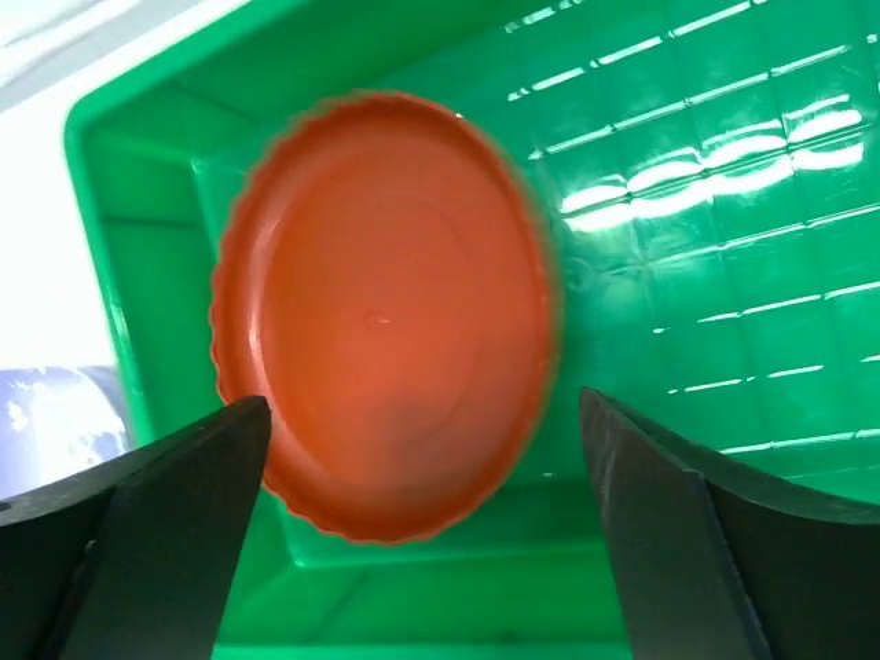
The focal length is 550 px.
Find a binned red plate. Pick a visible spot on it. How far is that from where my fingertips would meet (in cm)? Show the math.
Where the fingertips would meet: at (423, 404), depth ≈ 14.9 cm
Binned red plate: at (385, 316), depth ≈ 23.1 cm
Ahead = object depth - fingertip depth = 23.1 - 14.9 = 8.2 cm
Right of the fingertips ≈ -1.9 cm
Down from the fingertips ≈ -2.6 cm
Distance = sqrt(ahead^2 + right^2 + down^2) = sqrt(8.2^2 + (-1.9)^2 + (-2.6)^2) = 8.8 cm
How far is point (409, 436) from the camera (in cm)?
23.0
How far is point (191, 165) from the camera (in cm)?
26.5
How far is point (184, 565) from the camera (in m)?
0.100
